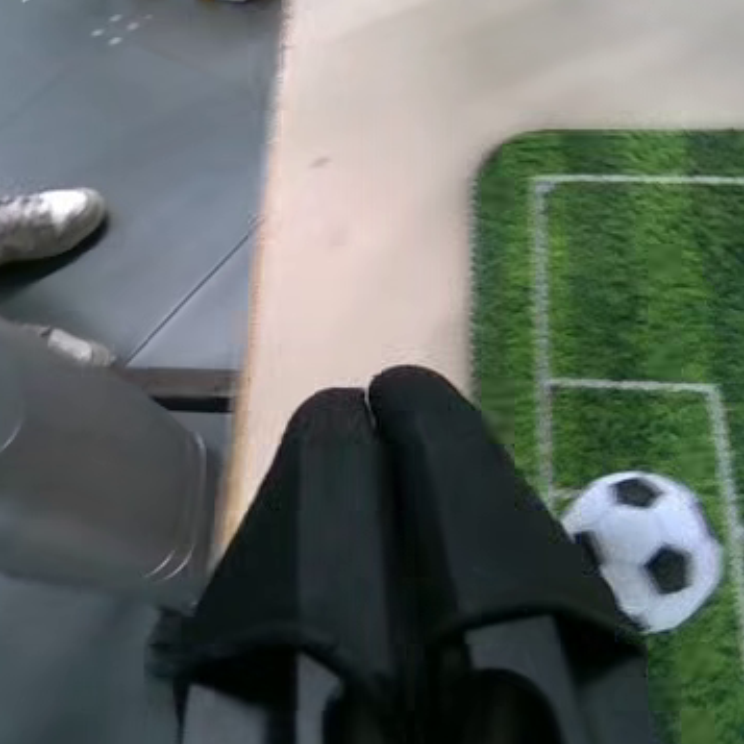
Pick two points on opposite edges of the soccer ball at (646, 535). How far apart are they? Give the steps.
Physical span ~ 2.2 cm
Edge pixels: (606, 478), (698, 610)
Apparent span = sqrt((698 - 606)**2 + (610 - 478)**2) = 161 px
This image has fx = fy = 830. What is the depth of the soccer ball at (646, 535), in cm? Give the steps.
Depth = focal length * physical span / apparent span = 830 * 2.2 / 161 = 11.3 cm
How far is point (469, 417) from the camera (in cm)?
8.3
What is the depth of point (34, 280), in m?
1.031
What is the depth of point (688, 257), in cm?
15.9
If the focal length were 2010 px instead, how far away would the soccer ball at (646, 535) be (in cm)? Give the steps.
Depth = focal length * physical span / apparent span = 2010 * 2.2 / 161 = 27.5 cm
